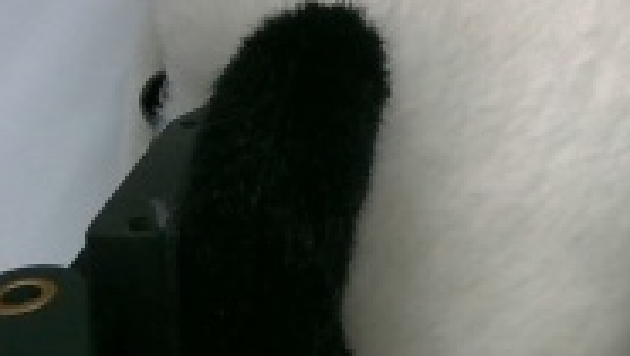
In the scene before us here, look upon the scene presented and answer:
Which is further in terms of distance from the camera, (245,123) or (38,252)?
(38,252)

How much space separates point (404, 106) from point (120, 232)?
32 millimetres

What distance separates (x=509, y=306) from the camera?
0.080 metres

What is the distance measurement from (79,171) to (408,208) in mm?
176

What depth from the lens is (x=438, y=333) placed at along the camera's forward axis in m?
0.081

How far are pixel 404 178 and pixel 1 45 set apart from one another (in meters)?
0.218

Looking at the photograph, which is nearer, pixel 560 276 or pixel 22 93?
pixel 560 276

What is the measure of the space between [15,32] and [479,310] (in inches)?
8.95

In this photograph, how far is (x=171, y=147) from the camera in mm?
92

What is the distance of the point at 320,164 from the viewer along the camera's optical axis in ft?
0.246

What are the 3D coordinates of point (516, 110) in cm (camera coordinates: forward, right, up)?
(7.8, 2.2, 0.7)

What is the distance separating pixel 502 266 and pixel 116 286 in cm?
4.0

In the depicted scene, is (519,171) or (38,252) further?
(38,252)

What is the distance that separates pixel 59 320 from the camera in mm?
68

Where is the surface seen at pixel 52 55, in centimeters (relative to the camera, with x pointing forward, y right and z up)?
(25.7, -8.9, 4.2)

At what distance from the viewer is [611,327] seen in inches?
3.26

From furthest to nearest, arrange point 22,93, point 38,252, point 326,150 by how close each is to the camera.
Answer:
point 22,93, point 38,252, point 326,150

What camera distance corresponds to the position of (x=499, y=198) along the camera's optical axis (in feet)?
0.257

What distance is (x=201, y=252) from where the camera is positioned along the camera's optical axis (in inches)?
3.07

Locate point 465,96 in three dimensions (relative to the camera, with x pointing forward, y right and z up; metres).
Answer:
(0.078, 0.016, 0.009)

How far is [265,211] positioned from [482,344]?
0.028m

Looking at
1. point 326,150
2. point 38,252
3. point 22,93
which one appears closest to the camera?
point 326,150

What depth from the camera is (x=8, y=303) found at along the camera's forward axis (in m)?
0.072
